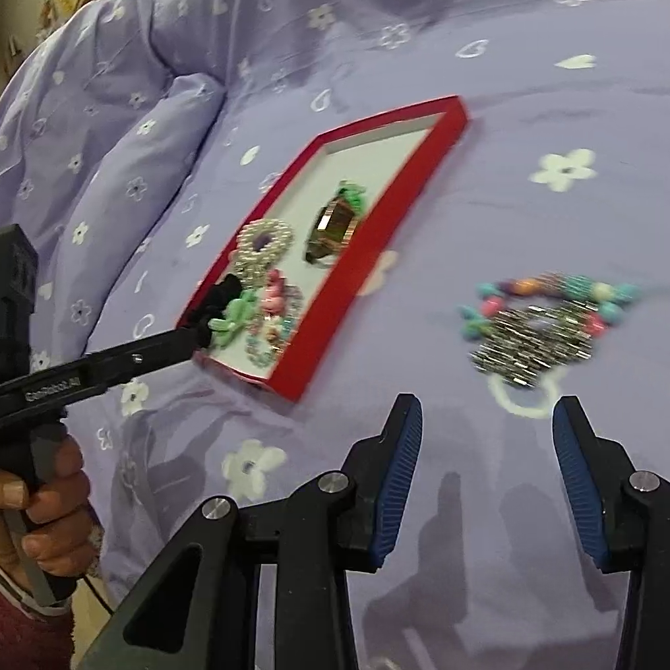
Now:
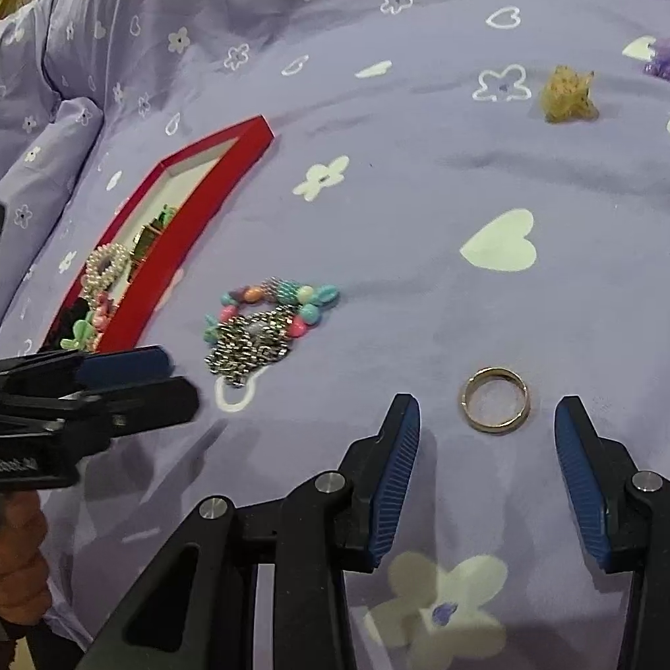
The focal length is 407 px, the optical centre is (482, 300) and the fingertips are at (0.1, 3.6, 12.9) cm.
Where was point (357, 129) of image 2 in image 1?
[586, 123]
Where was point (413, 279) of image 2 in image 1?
out of view
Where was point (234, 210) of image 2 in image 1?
[449, 193]
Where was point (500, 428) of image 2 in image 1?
out of view
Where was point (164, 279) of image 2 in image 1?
[367, 262]
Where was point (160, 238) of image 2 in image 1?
[362, 217]
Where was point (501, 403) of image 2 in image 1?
out of view
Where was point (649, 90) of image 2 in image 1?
out of view
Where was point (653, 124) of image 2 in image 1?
out of view
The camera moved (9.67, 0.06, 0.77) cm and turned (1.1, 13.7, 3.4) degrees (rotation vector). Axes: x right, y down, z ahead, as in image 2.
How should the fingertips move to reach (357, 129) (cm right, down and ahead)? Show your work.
Same point in image 1: (586, 123)
Lens distortion: too large to triangulate
Estimated depth ≈ 27.8 cm
Right of the camera ≈ -9.5 cm
Down from the camera ≈ -13.0 cm
From the fingertips = (right, down, depth) - fingertips = (-9.5, -13.0, 27.8) - (0.1, 3.6, 12.9) = (-9.6, -16.6, 14.9) cm
If I closed now, would that point be between the fingertips? no
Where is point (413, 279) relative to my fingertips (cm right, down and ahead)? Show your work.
Same point in image 1: out of view, so can't triangulate
Estimated depth ≈ 18.5 cm
Right of the camera = (x - centre x) * depth / focal length = (413 - 482) * 18.5 / 407 = -3.1 cm
Down from the camera = (y - centre y) * depth / focal length = (279 - 300) * 18.5 / 407 = -1.0 cm
From the fingertips = (right, down, depth) - fingertips = (-3.1, -1.0, 18.5) - (0.1, 3.6, 12.9) = (-3.2, -4.6, 5.6) cm
If I closed now, would that point be between the fingertips? no
